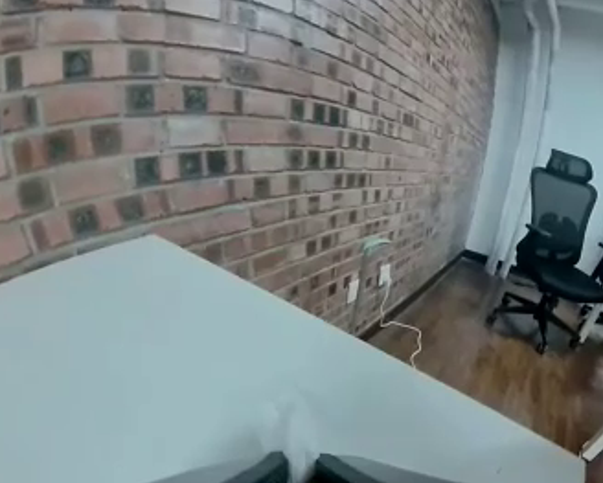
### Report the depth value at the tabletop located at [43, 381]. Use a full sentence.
The photo places the tabletop located at [43, 381] at a depth of 14.4cm.

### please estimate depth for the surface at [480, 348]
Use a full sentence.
The distance between the lens and the surface at [480, 348] is 131.6cm.

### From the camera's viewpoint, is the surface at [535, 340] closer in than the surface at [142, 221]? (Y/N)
N

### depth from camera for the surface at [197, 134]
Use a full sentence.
The camera sees the surface at [197, 134] at a depth of 50.0cm.

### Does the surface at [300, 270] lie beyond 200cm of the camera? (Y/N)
N

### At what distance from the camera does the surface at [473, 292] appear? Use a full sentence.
From the lens, the surface at [473, 292] is about 195.8cm away.

